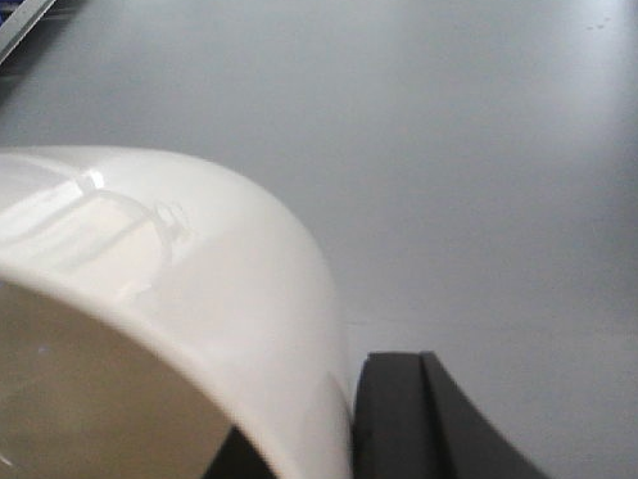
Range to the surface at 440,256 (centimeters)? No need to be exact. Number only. 146
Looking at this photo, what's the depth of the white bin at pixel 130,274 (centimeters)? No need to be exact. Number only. 8
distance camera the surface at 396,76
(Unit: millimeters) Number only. 1979
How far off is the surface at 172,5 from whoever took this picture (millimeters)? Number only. 2615
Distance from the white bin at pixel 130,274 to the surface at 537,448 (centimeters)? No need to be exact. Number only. 117
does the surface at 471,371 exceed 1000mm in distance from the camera Yes
